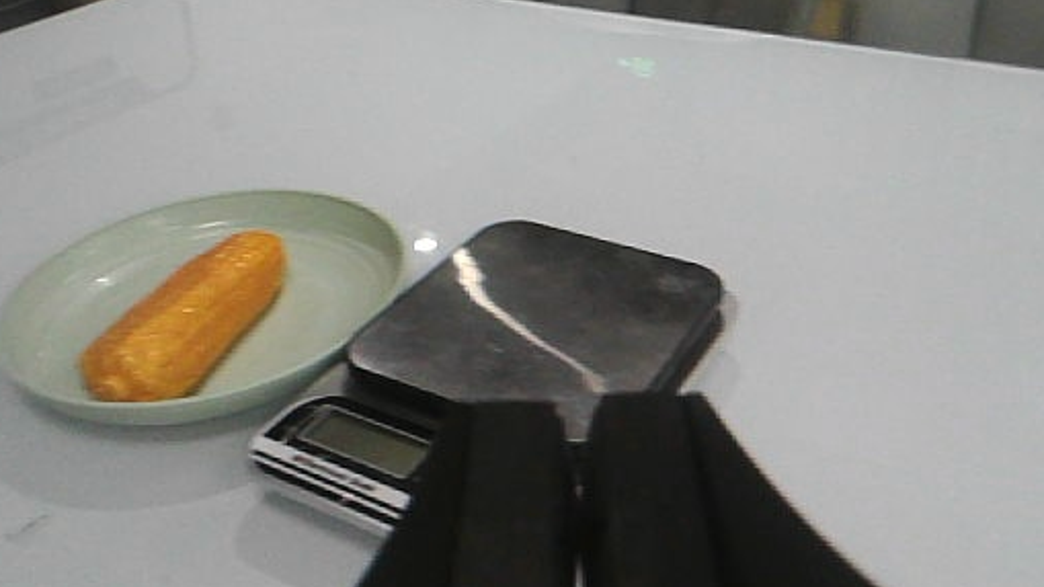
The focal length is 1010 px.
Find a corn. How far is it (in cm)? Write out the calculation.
Position in the image: (161, 349)
Endpoints: (161, 287), (222, 356)
Span in the image = √((222 - 161)² + (356 - 287)²) = 92 px
Real span ≈ 4.3 cm
Depth = focal length · real span / span in the image = 1010 · 4.3 / 92 = 47.2 cm
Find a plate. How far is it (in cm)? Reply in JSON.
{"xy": [343, 251], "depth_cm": 57.2}
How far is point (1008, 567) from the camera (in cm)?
37.9
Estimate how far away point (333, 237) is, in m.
0.582
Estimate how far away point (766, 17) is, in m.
1.104
